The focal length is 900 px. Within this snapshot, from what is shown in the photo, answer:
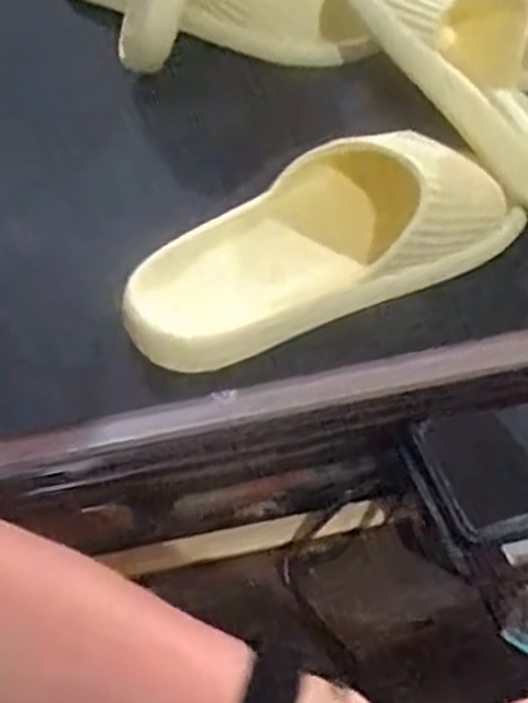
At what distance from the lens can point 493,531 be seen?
42.4cm

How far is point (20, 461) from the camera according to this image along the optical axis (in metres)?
0.417

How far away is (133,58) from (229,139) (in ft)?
0.289

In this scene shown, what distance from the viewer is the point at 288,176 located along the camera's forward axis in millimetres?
496

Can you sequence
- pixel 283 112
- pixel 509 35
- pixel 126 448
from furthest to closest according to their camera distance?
pixel 283 112
pixel 509 35
pixel 126 448

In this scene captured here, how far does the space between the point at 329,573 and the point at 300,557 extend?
0.73 inches

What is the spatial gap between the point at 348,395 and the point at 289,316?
0.052 metres

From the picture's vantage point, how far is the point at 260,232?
49.7 cm

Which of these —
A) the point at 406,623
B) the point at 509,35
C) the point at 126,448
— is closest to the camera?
the point at 126,448

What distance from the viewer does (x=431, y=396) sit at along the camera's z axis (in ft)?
1.562

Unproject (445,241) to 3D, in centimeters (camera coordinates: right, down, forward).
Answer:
(9.5, -5.8, 47.7)

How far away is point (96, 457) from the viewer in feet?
1.407

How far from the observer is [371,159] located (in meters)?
0.495

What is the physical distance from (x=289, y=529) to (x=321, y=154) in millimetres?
212

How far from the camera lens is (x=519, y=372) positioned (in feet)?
1.592

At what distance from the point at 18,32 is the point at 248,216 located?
0.254m

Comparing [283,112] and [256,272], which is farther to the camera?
[283,112]

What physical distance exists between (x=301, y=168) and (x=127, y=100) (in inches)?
6.96

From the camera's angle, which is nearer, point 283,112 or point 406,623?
point 406,623

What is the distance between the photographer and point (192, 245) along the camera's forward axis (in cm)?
47.6

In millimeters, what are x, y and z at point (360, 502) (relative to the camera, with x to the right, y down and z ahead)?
(56, 88, 522)

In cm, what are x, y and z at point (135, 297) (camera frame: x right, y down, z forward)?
(-6.3, -2.6, 43.3)

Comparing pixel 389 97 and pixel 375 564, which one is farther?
pixel 389 97
